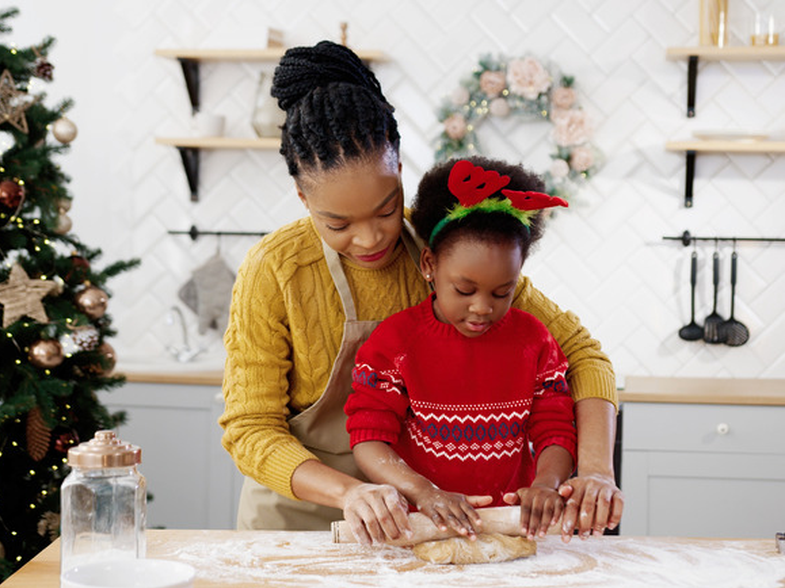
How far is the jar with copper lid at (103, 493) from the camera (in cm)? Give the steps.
Opposite edges: (102, 430), (102, 559)
Real span ~ 14.5 cm
Span in the image = 559 - 430 = 129 px
Focal length ~ 990 px
Depth = focal length * real span / span in the image = 990 * 14.5 / 129 = 111.3 cm
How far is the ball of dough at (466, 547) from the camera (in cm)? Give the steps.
Opposite edges: (413, 552), (536, 546)
Real span ~ 15.4 cm
Span in the image = sqrt((536 - 413)**2 + (552 - 546)**2) = 123 px
Depth = focal length * real span / span in the image = 990 * 15.4 / 123 = 124.0 cm
